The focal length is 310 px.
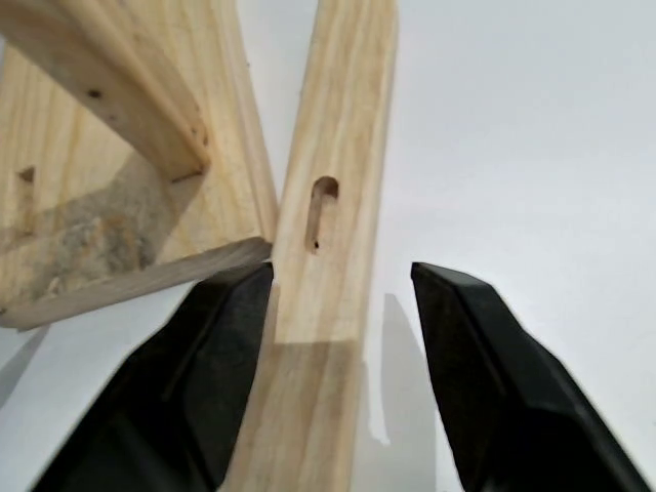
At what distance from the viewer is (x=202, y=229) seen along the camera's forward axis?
0.120 meters

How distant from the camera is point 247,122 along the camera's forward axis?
0.456ft

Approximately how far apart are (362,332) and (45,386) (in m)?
0.152

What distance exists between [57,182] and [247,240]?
9.9 centimetres

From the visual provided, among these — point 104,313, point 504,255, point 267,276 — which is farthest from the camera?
point 104,313

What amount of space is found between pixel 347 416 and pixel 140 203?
0.114 meters

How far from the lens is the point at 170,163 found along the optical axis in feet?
0.388

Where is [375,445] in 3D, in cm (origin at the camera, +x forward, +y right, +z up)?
(10.7, 1.4, -6.4)

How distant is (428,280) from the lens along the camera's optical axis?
85 mm

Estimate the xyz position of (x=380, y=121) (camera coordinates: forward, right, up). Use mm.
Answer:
(122, 18, 54)

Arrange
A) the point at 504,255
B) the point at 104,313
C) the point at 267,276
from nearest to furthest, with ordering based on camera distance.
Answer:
1. the point at 267,276
2. the point at 504,255
3. the point at 104,313

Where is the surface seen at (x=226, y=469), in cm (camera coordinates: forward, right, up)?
(6.8, -2.4, -4.6)

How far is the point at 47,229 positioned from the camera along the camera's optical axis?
135 mm

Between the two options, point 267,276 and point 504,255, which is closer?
point 267,276

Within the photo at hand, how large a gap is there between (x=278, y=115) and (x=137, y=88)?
0.077 metres

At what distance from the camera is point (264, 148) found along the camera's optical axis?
0.490 ft

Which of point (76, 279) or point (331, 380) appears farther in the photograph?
point (76, 279)

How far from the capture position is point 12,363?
0.151 m

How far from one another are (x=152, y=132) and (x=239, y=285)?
66mm

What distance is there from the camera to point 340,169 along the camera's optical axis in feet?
0.388

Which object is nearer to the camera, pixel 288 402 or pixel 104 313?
pixel 288 402

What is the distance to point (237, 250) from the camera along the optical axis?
4.84 inches

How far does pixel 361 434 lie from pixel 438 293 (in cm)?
6.3
